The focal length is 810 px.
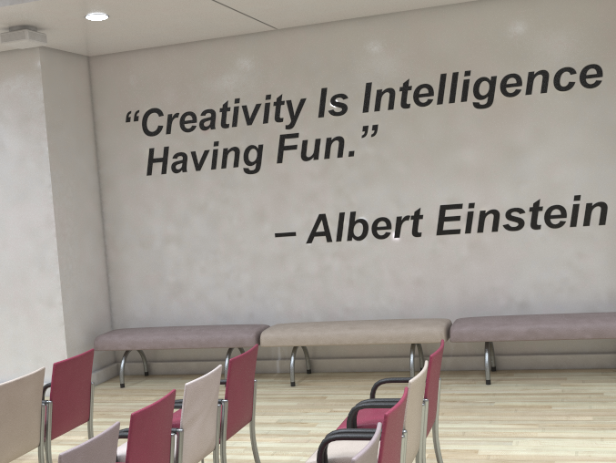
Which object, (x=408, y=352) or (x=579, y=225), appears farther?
(x=408, y=352)

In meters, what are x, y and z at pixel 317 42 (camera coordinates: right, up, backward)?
(0.09, 1.90, -8.06)

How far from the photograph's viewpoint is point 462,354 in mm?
7846

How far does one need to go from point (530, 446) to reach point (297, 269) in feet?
11.2

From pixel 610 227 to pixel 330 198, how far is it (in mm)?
2689

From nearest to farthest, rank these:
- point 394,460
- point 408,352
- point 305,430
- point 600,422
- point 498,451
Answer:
point 394,460, point 498,451, point 600,422, point 305,430, point 408,352

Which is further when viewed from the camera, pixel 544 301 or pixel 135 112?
pixel 135 112

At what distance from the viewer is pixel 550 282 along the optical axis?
7.52 meters

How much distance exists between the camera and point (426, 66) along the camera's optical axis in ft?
25.4

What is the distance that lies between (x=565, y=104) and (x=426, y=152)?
4.50ft

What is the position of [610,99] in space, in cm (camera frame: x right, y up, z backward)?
(276, 120, -722)

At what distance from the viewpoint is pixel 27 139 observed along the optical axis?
8.22 m

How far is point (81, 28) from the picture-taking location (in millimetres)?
7396

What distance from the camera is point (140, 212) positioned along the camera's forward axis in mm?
8844

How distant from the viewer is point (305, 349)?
26.8 ft

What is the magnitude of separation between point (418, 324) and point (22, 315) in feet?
13.3

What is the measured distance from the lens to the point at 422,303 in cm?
793

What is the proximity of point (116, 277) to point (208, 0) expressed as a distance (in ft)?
11.8

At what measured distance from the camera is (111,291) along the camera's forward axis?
29.6ft

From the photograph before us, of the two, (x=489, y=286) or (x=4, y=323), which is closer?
(x=489, y=286)

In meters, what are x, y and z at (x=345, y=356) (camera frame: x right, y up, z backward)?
(0.38, -1.27, -8.23)

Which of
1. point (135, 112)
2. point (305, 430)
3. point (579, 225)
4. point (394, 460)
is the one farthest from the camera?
point (135, 112)

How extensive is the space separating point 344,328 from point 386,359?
67cm
